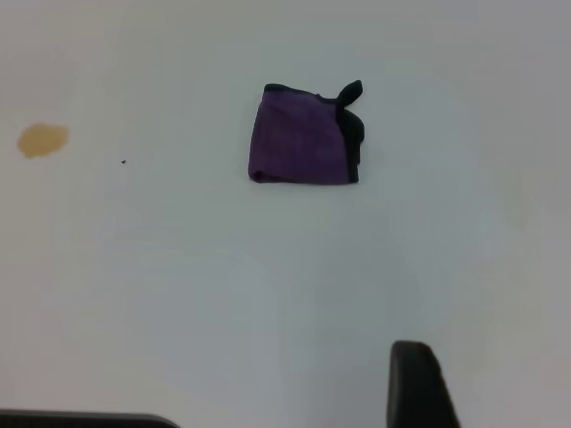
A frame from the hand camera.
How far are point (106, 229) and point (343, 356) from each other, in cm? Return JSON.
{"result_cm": 25.0}
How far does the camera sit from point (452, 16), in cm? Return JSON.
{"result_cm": 73.7}
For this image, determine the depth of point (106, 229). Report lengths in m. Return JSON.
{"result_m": 0.561}
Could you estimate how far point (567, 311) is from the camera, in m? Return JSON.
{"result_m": 0.520}
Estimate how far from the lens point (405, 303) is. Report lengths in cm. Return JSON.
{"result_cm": 52.2}
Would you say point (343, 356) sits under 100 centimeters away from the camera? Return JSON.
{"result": true}
